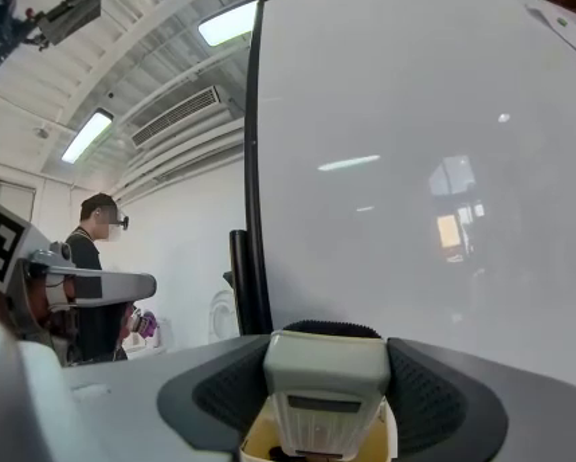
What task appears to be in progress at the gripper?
The gripper appears to be holding or moving a pale, block-like object in front of a large glossy panel.
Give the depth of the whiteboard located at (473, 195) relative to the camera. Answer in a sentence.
The z-distance from the camera to the whiteboard located at (473, 195) is 15.4 cm.
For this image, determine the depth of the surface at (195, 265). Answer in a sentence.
From the lens, the surface at (195, 265) is about 254.9 cm away.
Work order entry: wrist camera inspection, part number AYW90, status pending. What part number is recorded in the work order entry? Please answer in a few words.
AYW90
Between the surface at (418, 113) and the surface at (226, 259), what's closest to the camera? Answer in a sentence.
Out of the surface at (418, 113) and the surface at (226, 259), closest to the camera is the surface at (418, 113).
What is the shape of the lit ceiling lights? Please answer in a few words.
Long and rectangular
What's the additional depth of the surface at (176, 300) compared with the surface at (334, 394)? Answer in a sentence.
How much farther the surface at (176, 300) is than the surface at (334, 394) from the camera: 250.1 cm.
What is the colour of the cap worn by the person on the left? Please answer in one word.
Black
